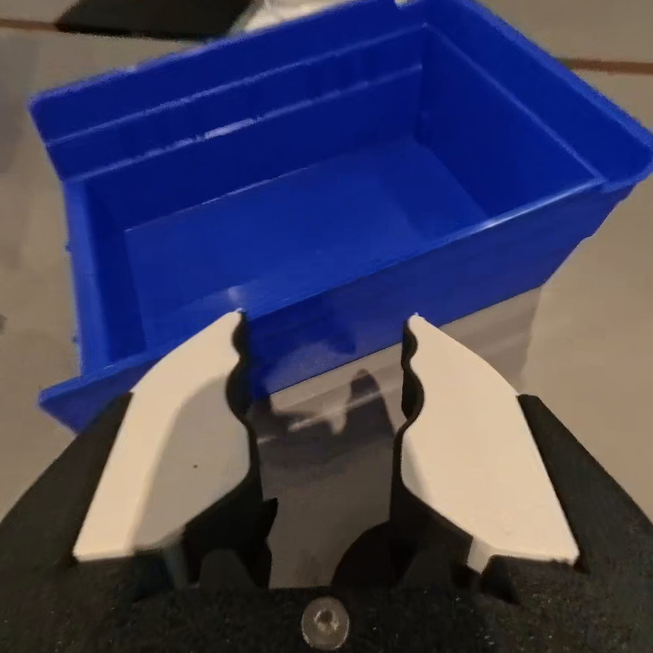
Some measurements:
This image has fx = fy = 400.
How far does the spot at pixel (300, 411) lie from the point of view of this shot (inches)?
Approximately 9.4 in.
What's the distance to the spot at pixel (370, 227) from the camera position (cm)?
30.8 cm, roughly.
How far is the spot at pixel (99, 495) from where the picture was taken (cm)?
6.6 cm, roughly.
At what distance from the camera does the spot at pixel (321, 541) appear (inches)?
8.0 in or so.
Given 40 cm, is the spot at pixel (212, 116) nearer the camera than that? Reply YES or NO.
YES
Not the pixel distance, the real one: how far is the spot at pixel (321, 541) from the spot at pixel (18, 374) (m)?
Estimated: 0.232 m.
